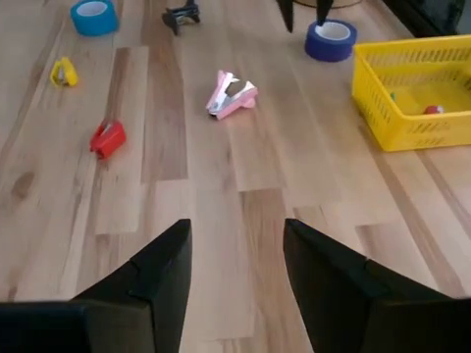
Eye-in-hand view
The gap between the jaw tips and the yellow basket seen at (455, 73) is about 381 mm.
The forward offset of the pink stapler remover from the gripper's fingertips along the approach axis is 250 mm.
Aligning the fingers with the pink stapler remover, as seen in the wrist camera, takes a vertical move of 9 mm up.
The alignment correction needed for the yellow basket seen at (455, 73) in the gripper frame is 261 mm right and 40 mm up.
